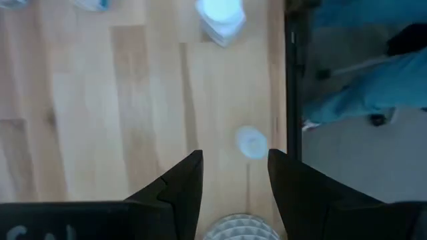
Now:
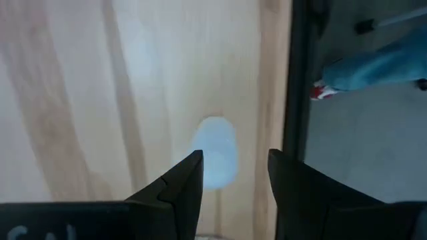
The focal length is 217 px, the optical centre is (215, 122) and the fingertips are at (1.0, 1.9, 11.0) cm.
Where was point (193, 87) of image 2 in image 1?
[232, 108]
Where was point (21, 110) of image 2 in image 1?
[120, 127]
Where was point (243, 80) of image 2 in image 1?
[261, 103]
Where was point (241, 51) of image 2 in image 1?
[259, 86]
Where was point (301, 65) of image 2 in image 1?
[293, 96]
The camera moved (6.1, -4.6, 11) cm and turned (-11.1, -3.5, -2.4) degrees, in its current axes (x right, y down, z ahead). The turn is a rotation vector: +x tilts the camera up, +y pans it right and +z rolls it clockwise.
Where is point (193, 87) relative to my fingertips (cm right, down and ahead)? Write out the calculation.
Same point in image 1: (232, 108)
Lens distortion: small
With the camera's turn undone = (232, 108) rotated by (11.1, 3.5, 2.4) degrees = (248, 66)
Disparity in x = 248 − 193 = 55 px
Pixels from centre = 248 − 215 = 33 px
Depth = (focal length × move right − pixels from centre × move ahead) ÷ disparity = (217 × 6.1 − 33 × 11) ÷ 55 = (1323.7 − 363) ÷ 55 = 960.7 ÷ 55 = 17.5 cm
Right of the camera = (x − centre x) × depth ÷ focal length = (193 − 215) × 17.5 ÷ 217 = -1.8 cm
Down from the camera = (y − centre y) × depth ÷ focal length = (87 − 122) × 17.5 ÷ 217 = -2.8 cm
From the fingertips = (right, down, depth) − fingertips = (-1.8, -2.8, 17.5) − (1.0, 1.9, 11.0) = (-2.8, -4.7, 6.5) cm
Between the fingers? no
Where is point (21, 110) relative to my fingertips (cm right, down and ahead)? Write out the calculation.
Same point in image 1: (120, 127)
Lens distortion: small
With the camera's turn undone = (120, 127) rotated by (11.1, 3.5, 2.4) degrees = (135, 81)
Disparity in x = 135 − 21 = 114 px
Pixels from centre = 135 − 215 = -80 px
Depth = (focal length × move right − pixels from centre × move ahead) ÷ disparity = (217 × 6.1 − (-80) × 11) ÷ 114 = (1323.7 − (-880)) ÷ 114 = 2203.7 ÷ 114 = 19.3 cm
Right of the camera ≈ -17.5 cm
Down from the camera ≈ -1.1 cm
From the fingertips = (right, down, depth) − fingertips = (-17.5, -1.1, 19.3) − (1.0, 1.9, 11.0) = (-18.5, -3.0, 8.3) cm
Between the fingers? no
